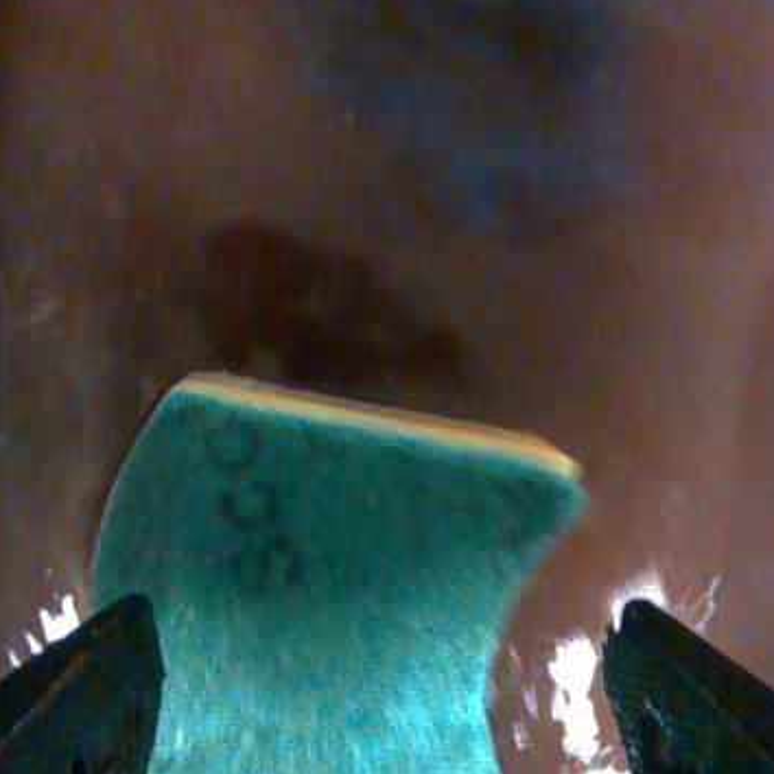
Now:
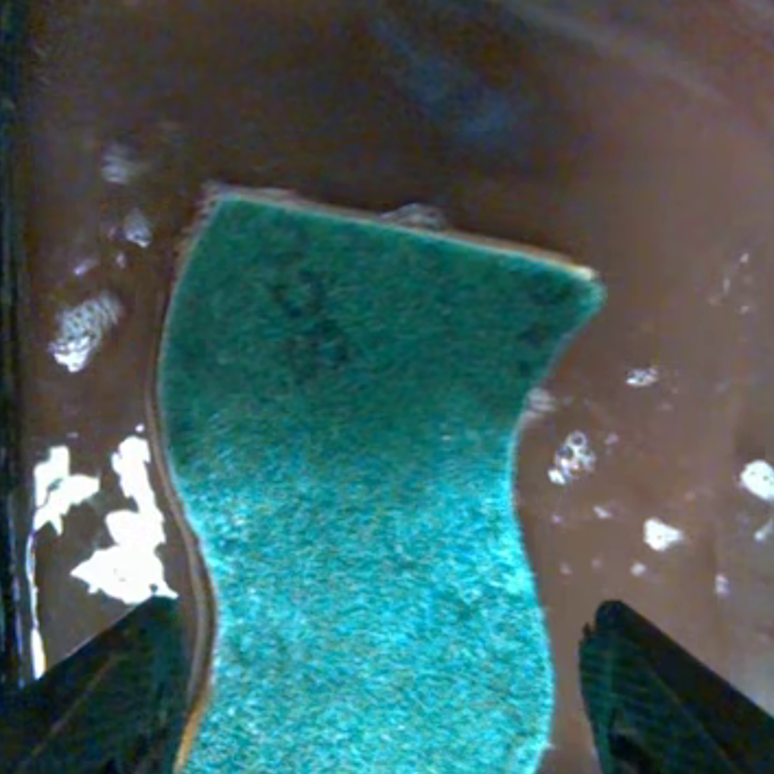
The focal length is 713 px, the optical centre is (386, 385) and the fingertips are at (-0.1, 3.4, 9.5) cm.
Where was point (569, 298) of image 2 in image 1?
[549, 497]
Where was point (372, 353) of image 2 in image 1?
[329, 567]
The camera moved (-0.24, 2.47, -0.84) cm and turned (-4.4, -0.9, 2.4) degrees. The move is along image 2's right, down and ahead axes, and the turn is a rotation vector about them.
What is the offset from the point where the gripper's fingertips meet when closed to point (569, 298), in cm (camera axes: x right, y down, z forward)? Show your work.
Match in image 1: (549, 497)
Lens distortion: small
Corrected for the turn = (549, 497) rotated by (4.4, 0.9, -2.4) degrees = (563, 435)
Parallax in y = 435 - 298 = 137 px
Pixels from centre = 435 - 385 = 50 px
Depth = (focal length * move down - pixels from centre * move ahead) / parallax = (713 * 2.47 - 50 * (-0.84)) / 137 = (1761.11 - (-42)) / 137 = 1803.11 / 137 = 13.2 cm
Right of the camera = (x - centre x) * depth / focal length = (569 - 386) * 13.2 / 713 = 3.4 cm
Down from the camera = (y - centre y) * depth / focal length = (298 - 385) * 13.2 / 713 = -1.6 cm
Offset = (right, down, depth) - fingertips = (3.4, -1.6, 13.2) - (-0.1, 3.4, 9.5) = (3.5, -5.0, 3.7) cm
Between the fingers? no
